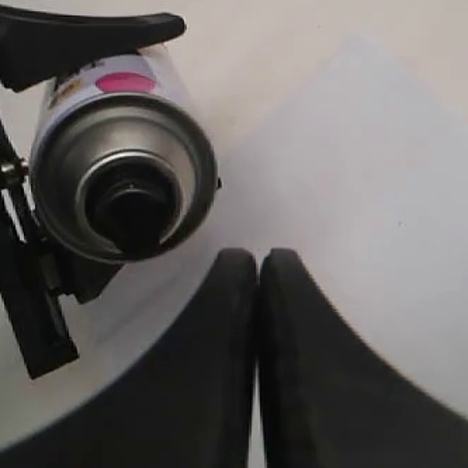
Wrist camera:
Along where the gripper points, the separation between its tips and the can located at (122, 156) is 4.3 inches.
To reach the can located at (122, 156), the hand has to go left.
